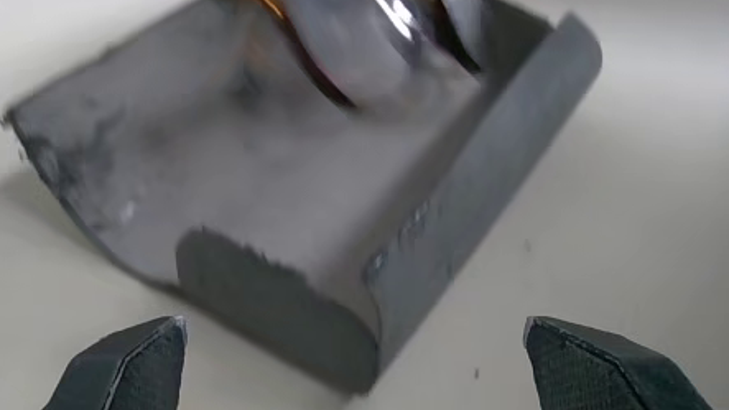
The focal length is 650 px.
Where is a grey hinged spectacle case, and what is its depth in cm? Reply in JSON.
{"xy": [311, 239], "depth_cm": 17.6}
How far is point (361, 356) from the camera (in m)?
0.135
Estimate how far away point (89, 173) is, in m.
0.185
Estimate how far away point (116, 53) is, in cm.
17.7
